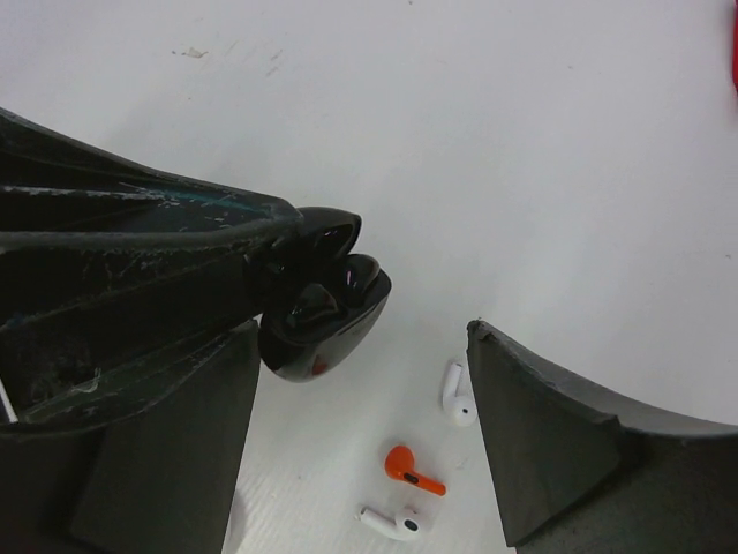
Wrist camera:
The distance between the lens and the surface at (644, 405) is 8.1 centimeters.
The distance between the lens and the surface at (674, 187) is 27.4 centimeters.
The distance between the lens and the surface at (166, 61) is 34.4 centimeters.
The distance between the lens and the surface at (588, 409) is 7.8 centimeters.
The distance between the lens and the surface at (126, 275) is 9.1 centimeters.
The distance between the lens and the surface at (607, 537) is 6.9 centimeters.
